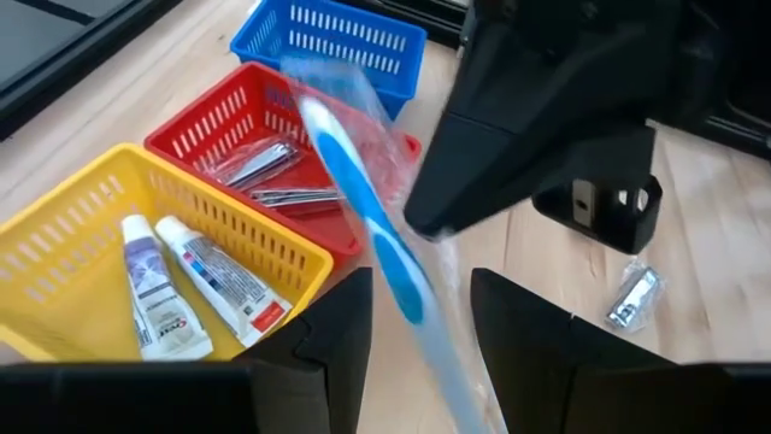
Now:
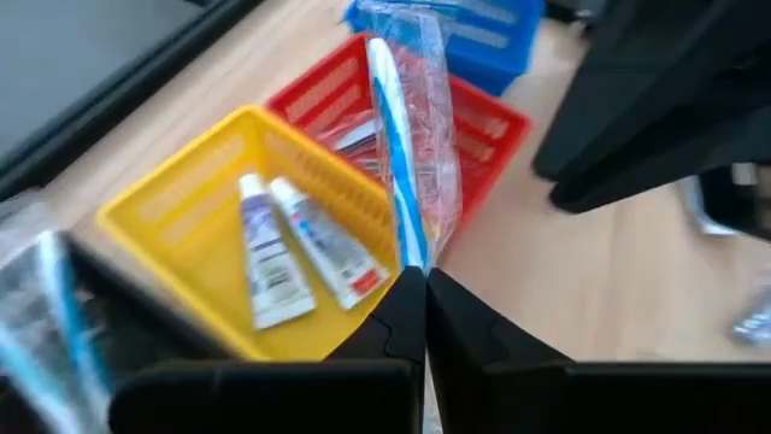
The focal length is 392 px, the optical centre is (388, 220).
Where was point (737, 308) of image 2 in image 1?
[612, 297]
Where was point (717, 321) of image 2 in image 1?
[596, 311]
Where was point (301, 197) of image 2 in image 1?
[193, 235]
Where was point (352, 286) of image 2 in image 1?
[253, 322]
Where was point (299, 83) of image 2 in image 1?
[182, 117]
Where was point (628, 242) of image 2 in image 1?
[519, 249]
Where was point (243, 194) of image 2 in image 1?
[126, 238]
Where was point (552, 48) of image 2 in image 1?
[441, 72]
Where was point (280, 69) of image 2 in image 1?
[167, 100]
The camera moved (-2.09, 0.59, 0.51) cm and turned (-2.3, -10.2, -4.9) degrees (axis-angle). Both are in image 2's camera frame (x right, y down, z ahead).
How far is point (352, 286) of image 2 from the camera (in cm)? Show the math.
In image 1: (253, 322)
Lens distortion: small
Without the rotation = (253, 322) rotated by (2.3, 10.2, 4.9) degrees = (321, 293)
Disparity in x = 321 - 352 = -31 px
Pixels from centre = 321 - 388 = -67 px
Depth = (focal length × move right - pixels from centre × move ahead) / disparity = (392 × (-2.09) - (-67) × 0.51) / (-31) = (-819.28 - (-34.17)) / (-31) = -785.11 / (-31) = 25.3 cm
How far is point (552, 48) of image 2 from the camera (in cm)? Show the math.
In image 1: (441, 72)
Lens distortion: small
Without the rotation = (441, 72) rotated by (2.3, 10.2, 4.9) degrees = (530, 55)
Disparity in x = 530 - 552 = -22 px
Pixels from centre = 530 - 388 = 142 px
Depth = (focal length × move right - pixels from centre × move ahead) / disparity = (392 × (-2.09) - 142 × 0.51) / (-22) = (-819.28 - 72.42) / (-22) = -891.7 / (-22) = 40.5 cm
